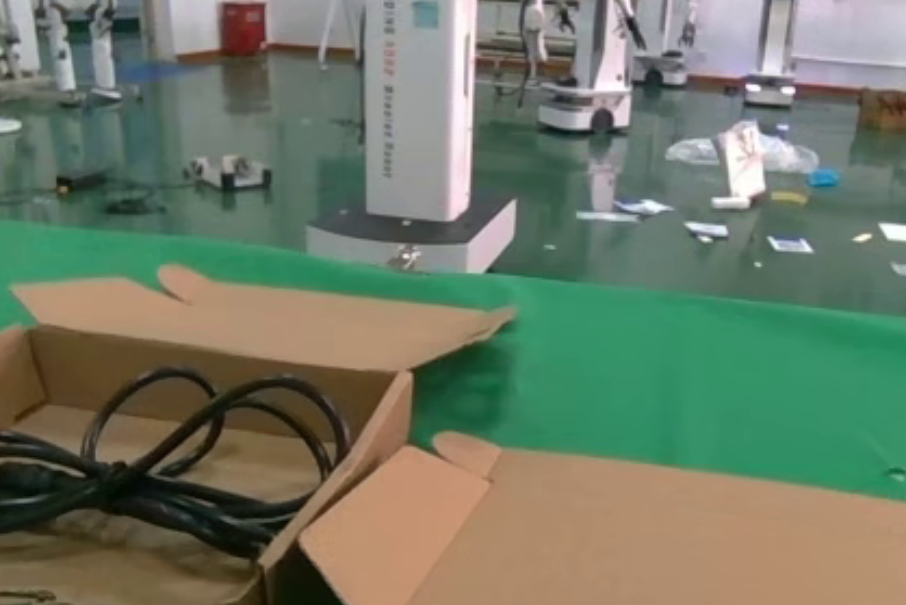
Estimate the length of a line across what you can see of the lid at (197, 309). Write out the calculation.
Physical size ≈ 30.8 cm
Opposite edges: (14, 287), (470, 344)
Size in the image = √((470 − 14)² + (344 − 287)²) = 460 px
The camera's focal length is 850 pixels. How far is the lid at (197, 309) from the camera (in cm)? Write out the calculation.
Distance from the camera = focal length × physical size / size in the image = 850 × 30.8 / 460 = 56.9 cm
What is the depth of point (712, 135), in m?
5.577
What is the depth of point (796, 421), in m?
0.559
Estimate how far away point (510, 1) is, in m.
5.670
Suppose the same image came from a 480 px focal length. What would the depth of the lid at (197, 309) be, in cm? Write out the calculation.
Distance from the camera = focal length × physical size / size in the image = 480 × 30.8 / 460 = 32.1 cm
